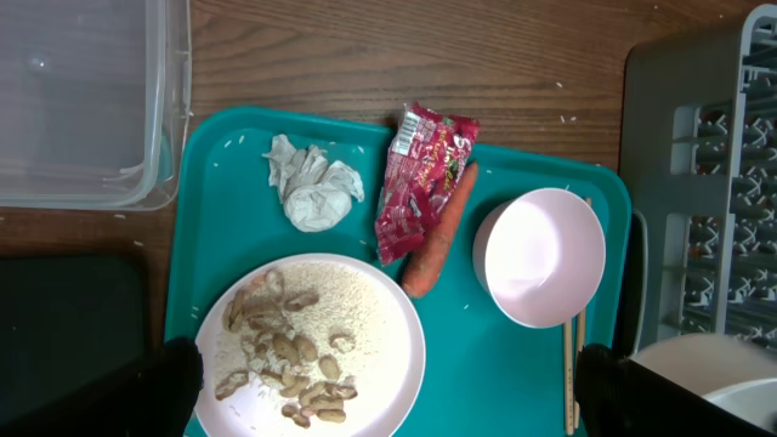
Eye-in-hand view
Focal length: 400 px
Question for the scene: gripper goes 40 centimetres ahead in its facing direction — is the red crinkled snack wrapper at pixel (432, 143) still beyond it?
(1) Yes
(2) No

2

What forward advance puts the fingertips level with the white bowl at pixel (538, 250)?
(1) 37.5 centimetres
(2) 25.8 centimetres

2

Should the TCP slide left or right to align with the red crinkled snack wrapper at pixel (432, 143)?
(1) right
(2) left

1

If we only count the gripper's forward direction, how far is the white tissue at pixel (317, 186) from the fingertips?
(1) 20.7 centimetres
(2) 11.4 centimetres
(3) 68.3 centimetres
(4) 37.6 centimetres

1

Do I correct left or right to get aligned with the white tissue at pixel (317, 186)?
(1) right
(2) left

2

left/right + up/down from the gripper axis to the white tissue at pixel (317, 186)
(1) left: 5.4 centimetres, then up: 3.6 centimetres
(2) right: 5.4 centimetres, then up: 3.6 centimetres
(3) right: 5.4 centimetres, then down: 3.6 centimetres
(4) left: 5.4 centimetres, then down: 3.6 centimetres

4

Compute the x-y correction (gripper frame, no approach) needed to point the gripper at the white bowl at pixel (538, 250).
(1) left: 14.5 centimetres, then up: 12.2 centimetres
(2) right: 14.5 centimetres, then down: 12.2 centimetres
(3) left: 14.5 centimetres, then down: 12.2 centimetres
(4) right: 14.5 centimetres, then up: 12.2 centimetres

2

